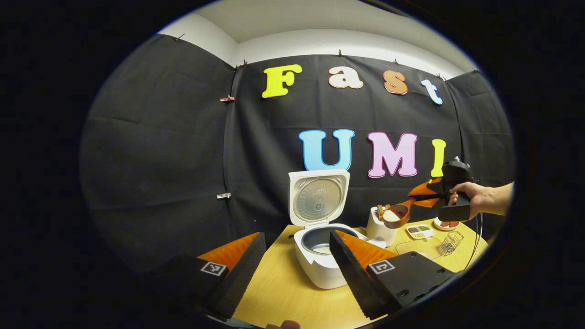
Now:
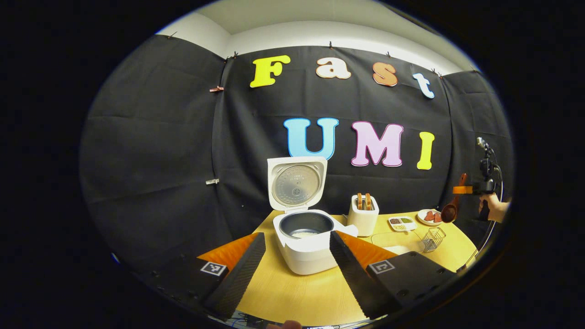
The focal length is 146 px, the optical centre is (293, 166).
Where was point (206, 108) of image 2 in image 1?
[217, 119]
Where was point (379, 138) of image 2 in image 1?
[394, 148]
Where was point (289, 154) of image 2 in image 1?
[305, 168]
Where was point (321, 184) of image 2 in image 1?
[343, 198]
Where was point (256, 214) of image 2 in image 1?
[271, 229]
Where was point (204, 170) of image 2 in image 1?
[215, 183]
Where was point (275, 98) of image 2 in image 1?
[288, 110]
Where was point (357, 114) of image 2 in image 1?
[372, 124]
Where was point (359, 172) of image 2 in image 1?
[376, 184]
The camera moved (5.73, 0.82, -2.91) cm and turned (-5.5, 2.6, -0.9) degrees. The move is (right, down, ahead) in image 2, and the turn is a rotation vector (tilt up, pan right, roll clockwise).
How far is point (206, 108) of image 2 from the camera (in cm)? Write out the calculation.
Same point in image 1: (217, 119)
Lens distortion: too large to triangulate
Depth by eye ≈ 79.5 cm
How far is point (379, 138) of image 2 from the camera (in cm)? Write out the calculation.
Same point in image 1: (394, 148)
Lens distortion: too large to triangulate
Depth by eye ≈ 77.4 cm
